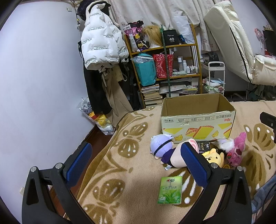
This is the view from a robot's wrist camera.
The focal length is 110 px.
The purple-haired doll at pixel column 161, row 146 or the point at column 61, row 77, farther from camera?
=> the point at column 61, row 77
Report the depth value at the green tissue pack at pixel column 169, row 189.
=> approx. 18.9cm
what depth is the point at column 58, row 152 at
=> approx. 73.6cm
Between the point at column 126, row 70 and the point at column 172, row 174, which is at greater depth?
=> the point at column 126, row 70
